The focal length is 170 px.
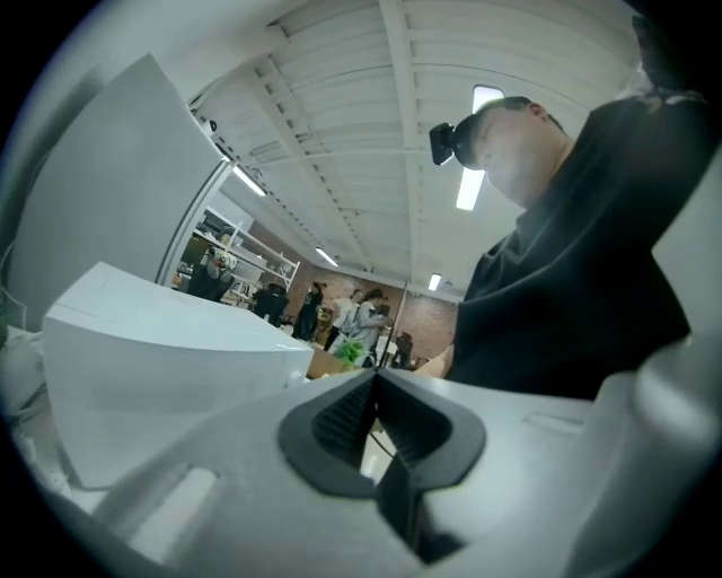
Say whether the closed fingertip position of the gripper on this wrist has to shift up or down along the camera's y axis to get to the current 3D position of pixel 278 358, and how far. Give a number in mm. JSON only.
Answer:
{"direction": "down", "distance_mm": 84}

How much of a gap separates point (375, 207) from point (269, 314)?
8.216 ft

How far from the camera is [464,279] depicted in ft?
13.256

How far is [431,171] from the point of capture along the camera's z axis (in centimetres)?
175.0

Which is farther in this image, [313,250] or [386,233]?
[313,250]

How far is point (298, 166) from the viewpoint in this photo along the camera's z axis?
80.44 inches

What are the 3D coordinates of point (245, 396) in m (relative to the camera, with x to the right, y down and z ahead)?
(-0.212, 0.194, 0.232)

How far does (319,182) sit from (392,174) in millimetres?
1200

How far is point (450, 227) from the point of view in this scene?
2575 millimetres

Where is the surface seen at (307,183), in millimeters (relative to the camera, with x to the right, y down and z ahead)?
(-928, -1639, 2382)

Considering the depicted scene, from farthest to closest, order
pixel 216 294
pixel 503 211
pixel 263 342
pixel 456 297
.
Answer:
pixel 456 297 → pixel 503 211 → pixel 216 294 → pixel 263 342

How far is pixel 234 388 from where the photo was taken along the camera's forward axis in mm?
211

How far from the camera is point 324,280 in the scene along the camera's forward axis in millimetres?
4778

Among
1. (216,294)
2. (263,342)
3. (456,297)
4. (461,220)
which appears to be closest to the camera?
(263,342)

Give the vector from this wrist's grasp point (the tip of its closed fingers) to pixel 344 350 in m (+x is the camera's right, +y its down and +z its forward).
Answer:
(-0.095, 0.207, 0.556)

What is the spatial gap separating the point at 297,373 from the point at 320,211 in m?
3.561

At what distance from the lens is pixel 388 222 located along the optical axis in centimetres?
307.6

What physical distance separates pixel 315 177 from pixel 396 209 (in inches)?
55.22

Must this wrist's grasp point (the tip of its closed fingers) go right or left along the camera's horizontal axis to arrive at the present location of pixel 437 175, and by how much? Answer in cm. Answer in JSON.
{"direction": "right", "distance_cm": 86.0}

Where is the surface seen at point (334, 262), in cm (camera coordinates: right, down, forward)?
(-90.5, -69.9, 480.9)

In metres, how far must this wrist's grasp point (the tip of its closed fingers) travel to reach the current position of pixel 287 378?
0.314

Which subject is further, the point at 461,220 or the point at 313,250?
the point at 313,250

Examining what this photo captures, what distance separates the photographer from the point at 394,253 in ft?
13.479

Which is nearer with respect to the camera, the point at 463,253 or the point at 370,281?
the point at 463,253

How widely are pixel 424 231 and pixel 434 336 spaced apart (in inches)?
112.53

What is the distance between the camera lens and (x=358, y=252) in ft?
14.226

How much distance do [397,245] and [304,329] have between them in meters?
2.778
